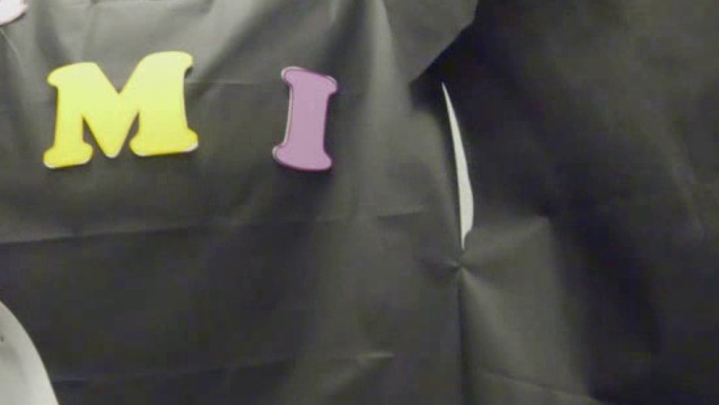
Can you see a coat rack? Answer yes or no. no
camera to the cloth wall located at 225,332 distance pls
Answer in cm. approximately 95.9 cm
